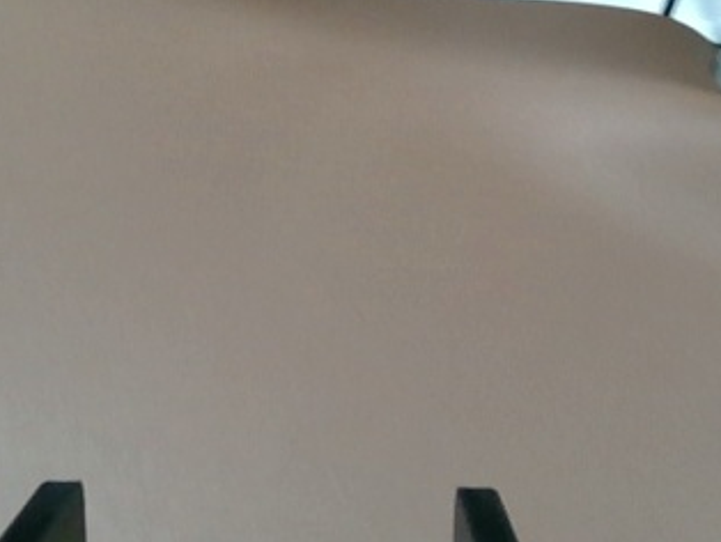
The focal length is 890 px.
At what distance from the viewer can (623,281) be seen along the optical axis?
0.393 metres

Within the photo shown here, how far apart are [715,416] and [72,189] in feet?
1.064

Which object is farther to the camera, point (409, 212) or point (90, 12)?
point (90, 12)

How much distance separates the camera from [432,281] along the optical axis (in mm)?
407

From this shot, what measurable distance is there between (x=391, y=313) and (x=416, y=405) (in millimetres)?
44

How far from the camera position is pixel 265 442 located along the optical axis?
1.259 ft

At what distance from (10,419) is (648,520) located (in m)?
0.277

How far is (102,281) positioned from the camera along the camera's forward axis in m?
0.432

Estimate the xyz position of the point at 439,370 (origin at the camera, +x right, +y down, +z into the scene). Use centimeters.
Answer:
(3.4, 4.3, 38.7)

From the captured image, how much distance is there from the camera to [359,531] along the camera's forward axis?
1.185 ft

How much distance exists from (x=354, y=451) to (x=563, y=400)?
0.291 ft

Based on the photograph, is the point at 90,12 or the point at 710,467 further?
the point at 90,12

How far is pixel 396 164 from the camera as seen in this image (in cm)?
43.9

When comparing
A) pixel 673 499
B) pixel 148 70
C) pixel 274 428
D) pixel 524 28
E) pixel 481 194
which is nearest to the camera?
pixel 673 499

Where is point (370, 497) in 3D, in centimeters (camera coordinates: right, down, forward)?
(0.4, 9.1, 36.7)

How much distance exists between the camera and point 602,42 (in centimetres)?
44.8

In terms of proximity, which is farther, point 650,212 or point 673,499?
point 650,212

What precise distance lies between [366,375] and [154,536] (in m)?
0.111

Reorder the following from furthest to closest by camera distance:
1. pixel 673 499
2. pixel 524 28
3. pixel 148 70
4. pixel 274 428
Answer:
1. pixel 148 70
2. pixel 524 28
3. pixel 274 428
4. pixel 673 499

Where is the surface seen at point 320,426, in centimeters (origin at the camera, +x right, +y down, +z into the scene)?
(-1.7, 6.6, 38.4)

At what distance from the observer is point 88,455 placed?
0.391m

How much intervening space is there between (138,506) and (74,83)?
0.247 metres

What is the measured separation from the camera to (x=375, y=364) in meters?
0.393
